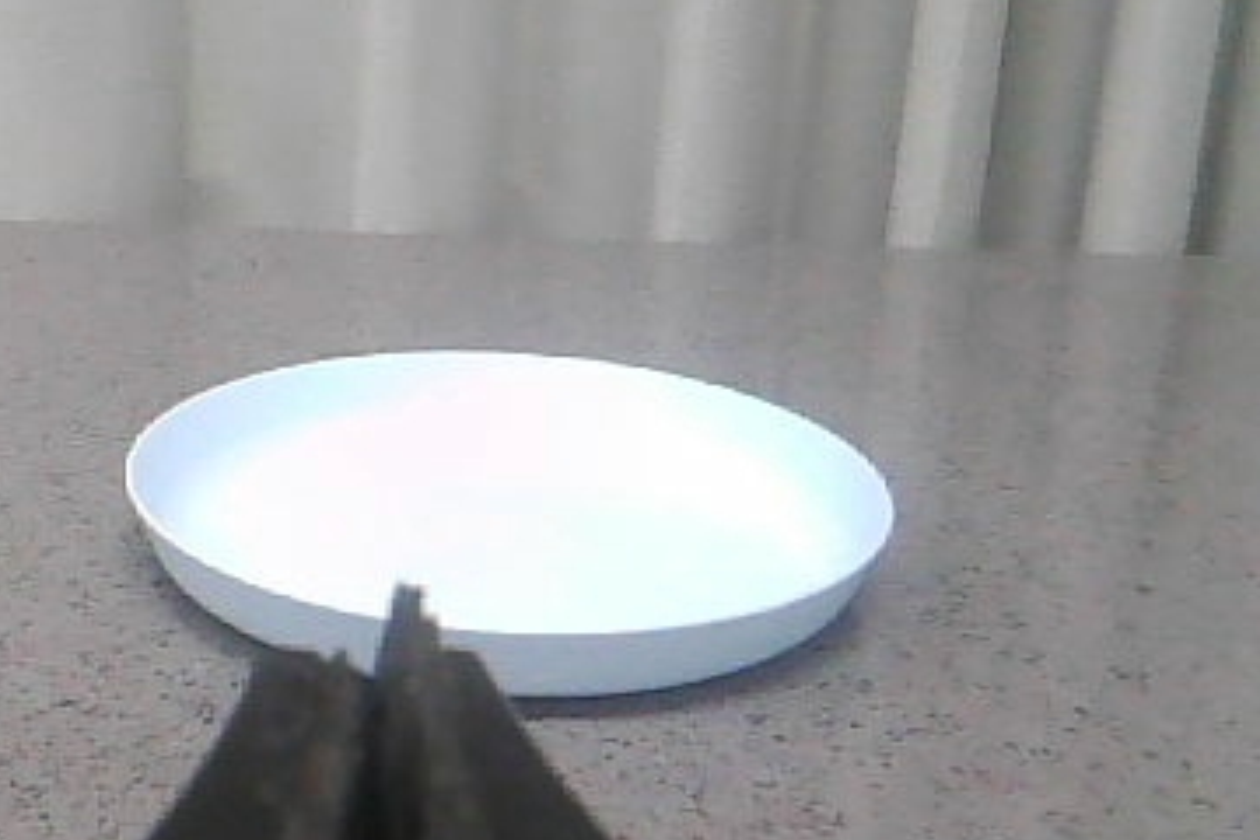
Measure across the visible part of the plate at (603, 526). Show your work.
Actual size ~ 17.5 cm
Opposite edges: (136, 507), (884, 541)
Apparent size = sqrt((884 - 136)**2 + (541 - 507)**2) = 749 px
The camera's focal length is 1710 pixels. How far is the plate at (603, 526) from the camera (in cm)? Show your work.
Depth = focal length * actual size / apparent size = 1710 * 17.5 / 749 = 40.0 cm
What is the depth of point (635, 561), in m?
0.419
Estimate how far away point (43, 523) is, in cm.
43.5
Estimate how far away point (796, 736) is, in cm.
34.1
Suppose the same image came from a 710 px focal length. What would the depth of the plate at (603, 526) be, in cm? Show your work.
Depth = focal length * actual size / apparent size = 710 * 17.5 / 749 = 16.6 cm
